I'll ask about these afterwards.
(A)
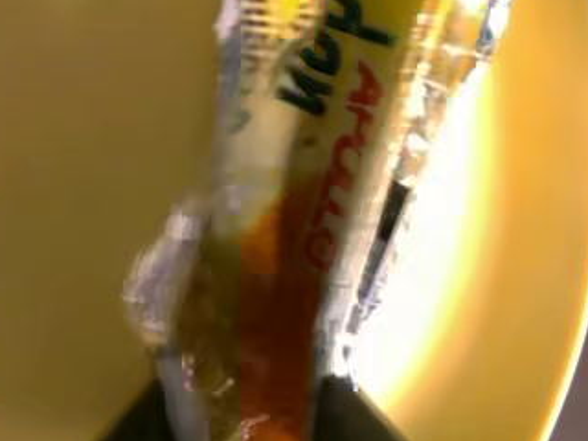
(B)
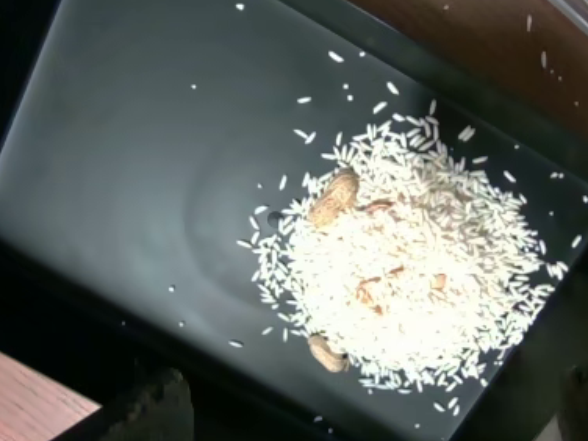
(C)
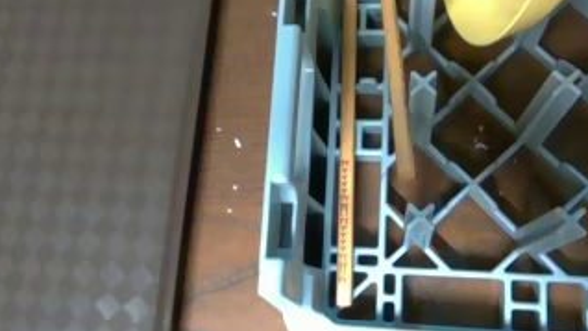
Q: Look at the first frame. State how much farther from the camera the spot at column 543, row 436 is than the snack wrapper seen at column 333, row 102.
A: It's 0.9 inches deeper.
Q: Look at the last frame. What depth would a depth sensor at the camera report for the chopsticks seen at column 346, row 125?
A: Around 12.5 inches.
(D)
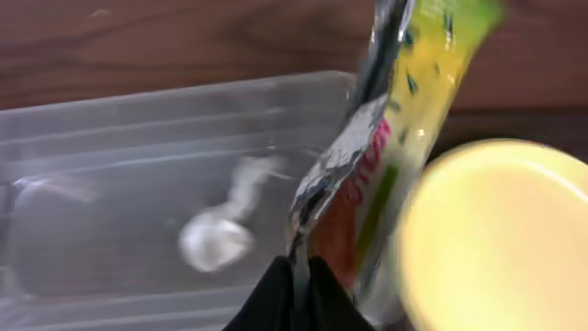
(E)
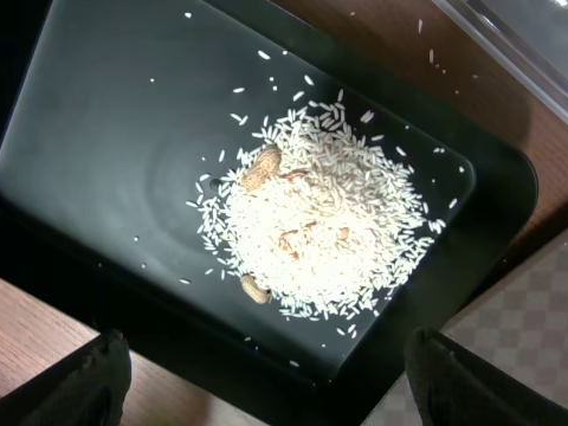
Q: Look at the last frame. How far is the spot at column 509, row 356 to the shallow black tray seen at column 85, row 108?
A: About 11.4 inches.
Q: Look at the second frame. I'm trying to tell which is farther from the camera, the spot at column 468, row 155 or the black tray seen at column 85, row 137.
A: The black tray seen at column 85, row 137 is more distant.
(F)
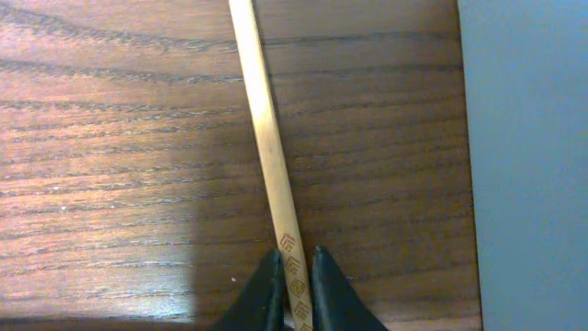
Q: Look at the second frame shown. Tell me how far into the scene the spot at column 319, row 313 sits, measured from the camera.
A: Roughly 9.2 inches from the viewpoint.
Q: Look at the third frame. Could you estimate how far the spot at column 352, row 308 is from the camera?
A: 12.0 inches.
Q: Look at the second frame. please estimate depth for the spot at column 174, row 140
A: The camera is 9.2 inches from the spot at column 174, row 140.
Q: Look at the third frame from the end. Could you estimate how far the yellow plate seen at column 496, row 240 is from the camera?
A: The camera is 9.3 inches from the yellow plate seen at column 496, row 240.
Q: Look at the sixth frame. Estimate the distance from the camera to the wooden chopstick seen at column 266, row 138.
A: Somewhere near 3.9 inches.
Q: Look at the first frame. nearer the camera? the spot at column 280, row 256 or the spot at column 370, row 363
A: the spot at column 280, row 256
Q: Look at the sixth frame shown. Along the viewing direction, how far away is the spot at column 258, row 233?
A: Somewhere near 3.9 inches.
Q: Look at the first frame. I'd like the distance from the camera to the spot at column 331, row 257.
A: That's 3.0 inches.
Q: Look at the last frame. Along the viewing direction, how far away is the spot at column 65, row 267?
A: The camera is 3.8 inches from the spot at column 65, row 267.
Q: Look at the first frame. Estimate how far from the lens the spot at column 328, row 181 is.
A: Looks like 2.9 inches.
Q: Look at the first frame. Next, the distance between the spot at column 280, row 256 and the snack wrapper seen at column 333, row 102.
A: 0.8 inches
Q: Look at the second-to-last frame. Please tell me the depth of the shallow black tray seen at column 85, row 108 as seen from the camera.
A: About 8.3 inches.
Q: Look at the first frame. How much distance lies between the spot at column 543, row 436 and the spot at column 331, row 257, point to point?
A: Roughly 1.9 inches.
